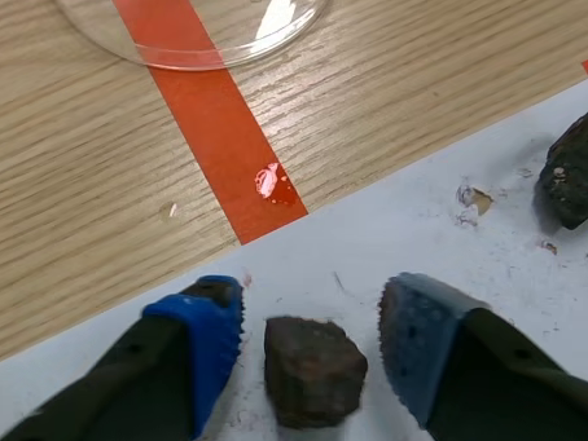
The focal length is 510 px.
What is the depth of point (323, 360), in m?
0.123
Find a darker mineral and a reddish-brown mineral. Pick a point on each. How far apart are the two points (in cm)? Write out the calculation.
Darker mineral: pixel (586, 168), depth ≈ 12.5 cm
Reddish-brown mineral: pixel (314, 370), depth ≈ 12.1 cm
Gap across the image ≈ 8.4 cm
Depth gap = 12.5 − 12.1 = 0.4 cm
Straight-line distance = √(gap across the image² + depth gap²) = √(8.4² + 0.4²) = 8.4 cm
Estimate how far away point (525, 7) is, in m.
0.153
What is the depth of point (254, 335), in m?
0.129
